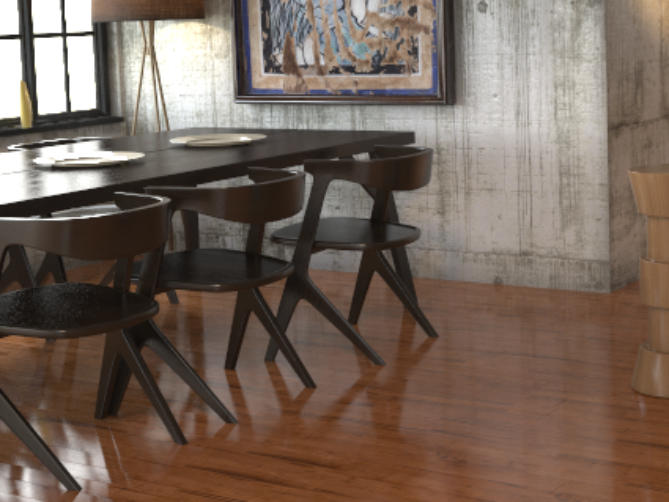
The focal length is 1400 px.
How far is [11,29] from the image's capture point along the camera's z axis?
9225mm

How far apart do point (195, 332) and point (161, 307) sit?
0.75 metres

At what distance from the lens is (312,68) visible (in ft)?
29.5

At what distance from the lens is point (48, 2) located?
9.47 metres

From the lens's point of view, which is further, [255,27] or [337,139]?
[255,27]

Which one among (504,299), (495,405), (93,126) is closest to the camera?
(495,405)

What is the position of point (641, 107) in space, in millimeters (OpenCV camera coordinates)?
(1870, -871, 8383)

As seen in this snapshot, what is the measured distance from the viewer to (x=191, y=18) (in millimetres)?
9016

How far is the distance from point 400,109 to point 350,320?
1.72m

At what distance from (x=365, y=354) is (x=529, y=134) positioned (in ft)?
7.13

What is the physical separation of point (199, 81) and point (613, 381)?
172 inches

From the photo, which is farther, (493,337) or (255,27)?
(255,27)

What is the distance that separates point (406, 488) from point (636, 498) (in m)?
0.80

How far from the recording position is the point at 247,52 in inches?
364

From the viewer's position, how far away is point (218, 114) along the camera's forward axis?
9546 millimetres

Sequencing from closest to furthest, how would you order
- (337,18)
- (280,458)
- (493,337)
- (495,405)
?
(280,458), (495,405), (493,337), (337,18)

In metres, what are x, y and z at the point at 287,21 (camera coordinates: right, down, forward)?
(-0.31, -1.50, 9.03)

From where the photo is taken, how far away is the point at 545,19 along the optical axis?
807 cm

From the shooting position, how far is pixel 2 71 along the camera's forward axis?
9183 mm

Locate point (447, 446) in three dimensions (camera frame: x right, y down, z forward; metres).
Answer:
(0.44, 0.75, 5.45)

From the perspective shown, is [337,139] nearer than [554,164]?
Yes

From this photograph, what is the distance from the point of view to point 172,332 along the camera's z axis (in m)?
7.61

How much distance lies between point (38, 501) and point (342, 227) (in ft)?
8.38
